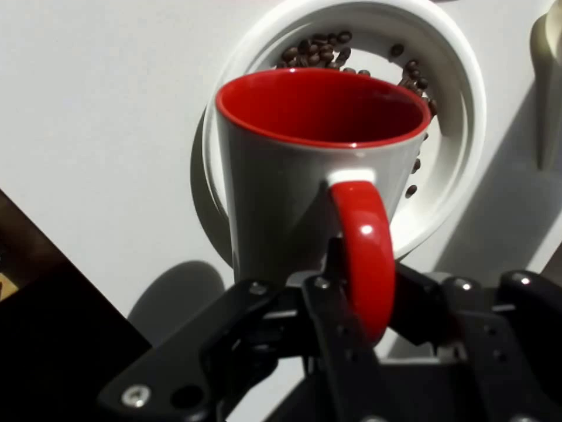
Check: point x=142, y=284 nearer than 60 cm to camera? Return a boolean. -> true
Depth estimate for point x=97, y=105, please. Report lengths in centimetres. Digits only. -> 29.7
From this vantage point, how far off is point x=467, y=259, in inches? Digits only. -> 17.1
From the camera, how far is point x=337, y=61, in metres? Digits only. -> 0.328
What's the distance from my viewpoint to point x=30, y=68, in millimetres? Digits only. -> 279
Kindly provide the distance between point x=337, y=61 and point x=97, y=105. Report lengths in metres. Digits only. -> 0.178
